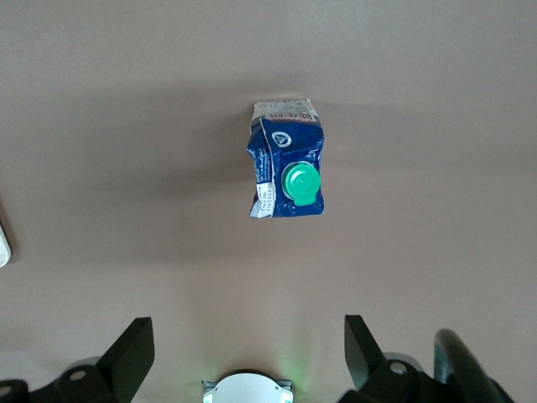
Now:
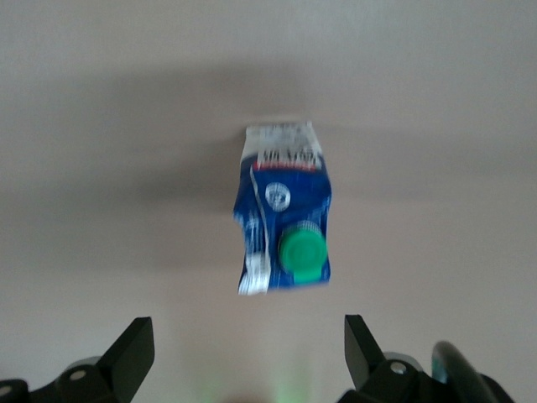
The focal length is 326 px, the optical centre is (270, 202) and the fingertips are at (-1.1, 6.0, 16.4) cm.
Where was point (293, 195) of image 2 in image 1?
[293, 138]
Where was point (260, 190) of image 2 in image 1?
[268, 133]
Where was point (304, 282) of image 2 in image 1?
[302, 206]
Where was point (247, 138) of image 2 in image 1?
[256, 109]
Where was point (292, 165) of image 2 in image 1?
[293, 119]
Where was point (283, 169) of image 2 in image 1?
[285, 120]
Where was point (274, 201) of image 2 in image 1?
[279, 141]
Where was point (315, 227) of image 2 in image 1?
[310, 164]
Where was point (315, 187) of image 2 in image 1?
[311, 133]
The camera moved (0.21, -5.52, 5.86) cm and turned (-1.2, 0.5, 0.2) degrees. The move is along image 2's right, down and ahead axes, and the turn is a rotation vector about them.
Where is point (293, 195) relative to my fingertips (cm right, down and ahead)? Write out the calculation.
In image 1: (293, 138)
Lens distortion: small
Corrected for the turn = (293, 138) rotated by (1.2, -0.5, -0.2) degrees = (290, 131)
Disparity in y = 131 - 195 = -64 px
Pixels from centre = 131 - 202 = -71 px
Depth = (focal length × move down - pixels from centre × move ahead) / disparity = (326 × (-5.52) - (-71) × 5.86) / (-64) = (-1799.52 - (-416.06)) / (-64) = -1383.46 / (-64) = 21.6 cm
Right of the camera = (x - centre x) × depth / focal length = (293 - 270) × 21.6 / 326 = 1.5 cm
Down from the camera = (y - centre y) × depth / focal length = (195 - 202) × 21.6 / 326 = -0.5 cm
Offset = (right, down, depth) - fingertips = (1.5, -0.5, 21.6) - (-1.1, 6.0, 16.4) = (2.6, -6.5, 5.2) cm
Between the fingers? no
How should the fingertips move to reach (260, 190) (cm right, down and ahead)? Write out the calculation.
In image 1: (268, 133)
Lens distortion: small
Corrected for the turn = (268, 133) rotated by (1.2, -0.5, -0.2) degrees = (265, 126)
Disparity in y = 126 - 190 = -64 px
Pixels from centre = 126 - 202 = -76 px
Depth = (focal length × move down - pixels from centre × move ahead) / disparity = (326 × (-5.52) - (-76) × 5.86) / (-64) = (-1799.52 - (-445.36)) / (-64) = -1354.16 / (-64) = 21.2 cm
Right of the camera = (x - centre x) × depth / focal length = (260 - 270) × 21.2 / 326 = -0.7 cm
Down from the camera = (y - centre y) × depth / focal length = (190 - 202) × 21.2 / 326 = -0.8 cm
Offset = (right, down, depth) - fingertips = (-0.7, -0.8, 21.2) - (-1.1, 6.0, 16.4) = (0.4, -6.8, 4.8) cm
Between the fingers? no
